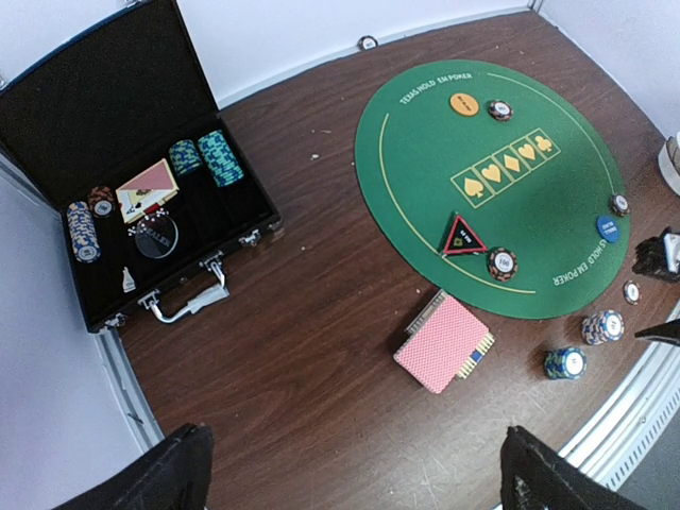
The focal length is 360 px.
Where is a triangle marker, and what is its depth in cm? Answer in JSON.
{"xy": [463, 241], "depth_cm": 44.4}
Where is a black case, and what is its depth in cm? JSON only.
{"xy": [100, 111], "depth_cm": 36.5}
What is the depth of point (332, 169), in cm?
48.8
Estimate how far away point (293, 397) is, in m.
0.39
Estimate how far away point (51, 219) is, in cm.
45.4
